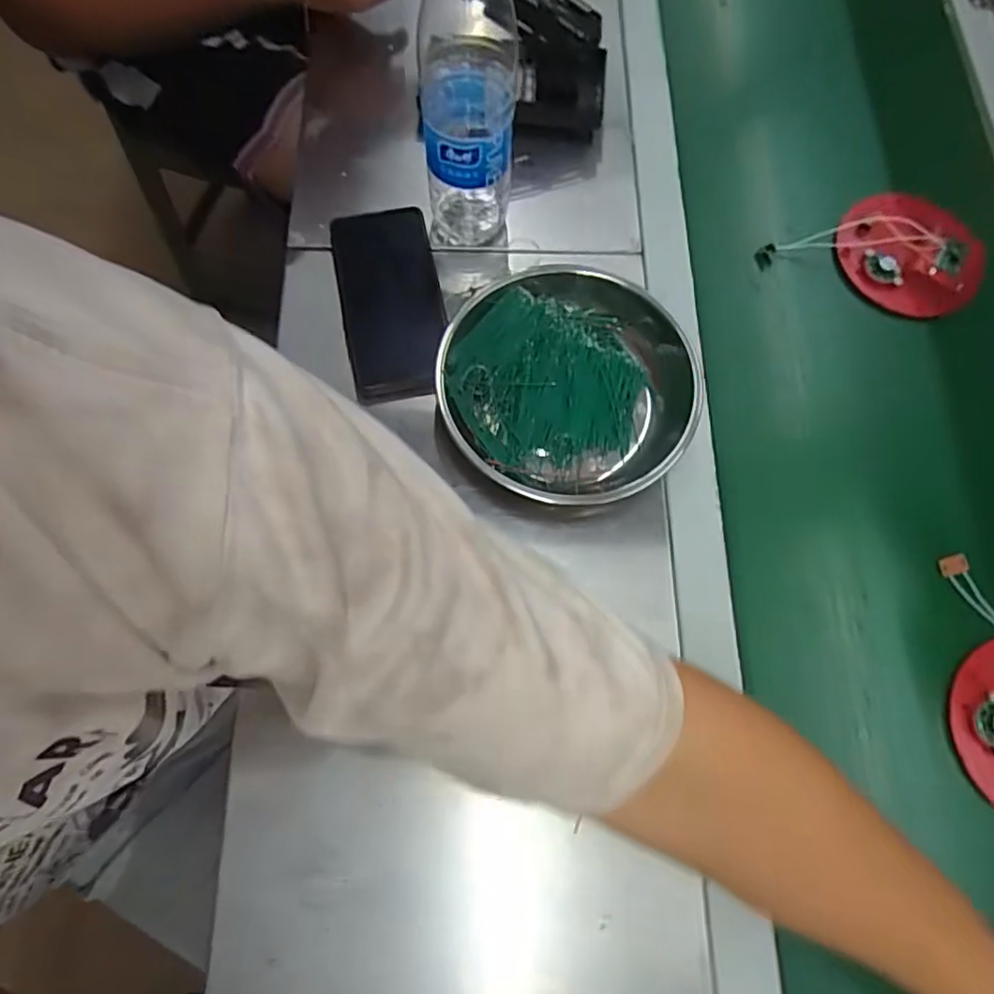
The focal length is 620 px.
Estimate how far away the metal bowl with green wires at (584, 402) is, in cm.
47.1
